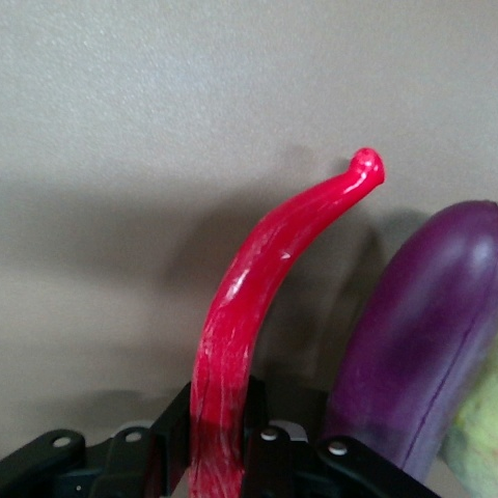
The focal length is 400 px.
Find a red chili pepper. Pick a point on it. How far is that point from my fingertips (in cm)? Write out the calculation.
Where the fingertips would meet: at (220, 405), depth ≈ 16.4 cm
Red chili pepper: at (248, 311), depth ≈ 12.2 cm
Ahead = object depth − fingertip depth = 12.2 − 16.4 = -4.2 cm
Right of the fingertips ≈ 1.1 cm
Down from the fingertips ≈ -4.5 cm
Total distance = √(ahead² + right² + down²) = √((-4.2)² + 1.1² + (-4.5)²) = 6.3 cm
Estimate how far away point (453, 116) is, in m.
0.139
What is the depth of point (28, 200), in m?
0.125
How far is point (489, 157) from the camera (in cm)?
14.5
